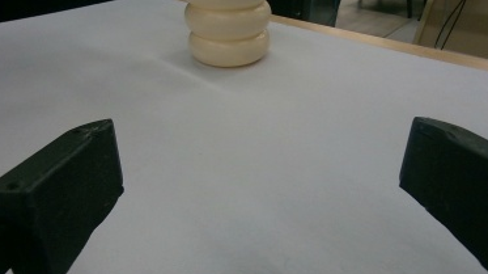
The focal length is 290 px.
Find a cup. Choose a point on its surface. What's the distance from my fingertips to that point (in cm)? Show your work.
Where the fingertips would meet: at (262, 150), depth ≈ 11.2 cm
Cup: at (226, 20), depth ≈ 30.3 cm
Forward = object depth − fingertip depth = 30.3 − 11.2 = 19.1 cm
Right of the fingertips ≈ -2.3 cm
Down from the fingertips ≈ -12.7 cm
Straight-line distance = √(forward² + right² + down²) = √(19.1² + (-2.3)² + (-12.7)²) = 23.1 cm
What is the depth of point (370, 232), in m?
0.161
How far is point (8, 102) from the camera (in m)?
0.284
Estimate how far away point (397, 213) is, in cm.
17.1
